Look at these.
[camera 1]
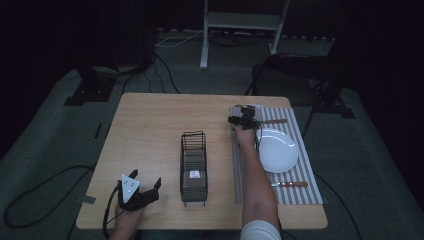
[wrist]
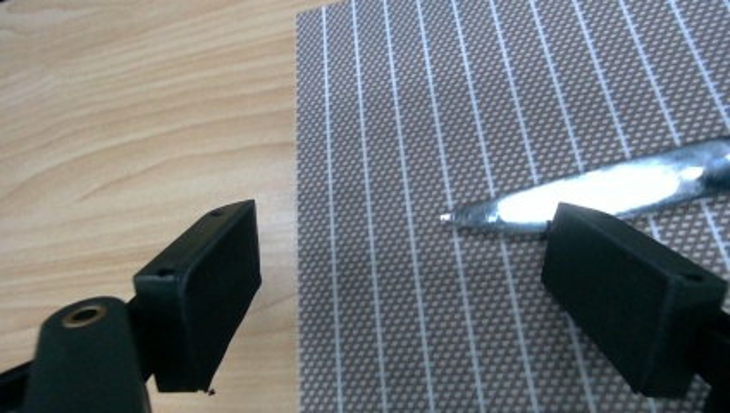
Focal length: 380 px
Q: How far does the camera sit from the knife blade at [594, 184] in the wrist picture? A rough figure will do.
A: 96 mm
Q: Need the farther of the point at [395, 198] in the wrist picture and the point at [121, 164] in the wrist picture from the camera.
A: the point at [121, 164] in the wrist picture
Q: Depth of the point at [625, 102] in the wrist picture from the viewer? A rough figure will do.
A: 111 mm
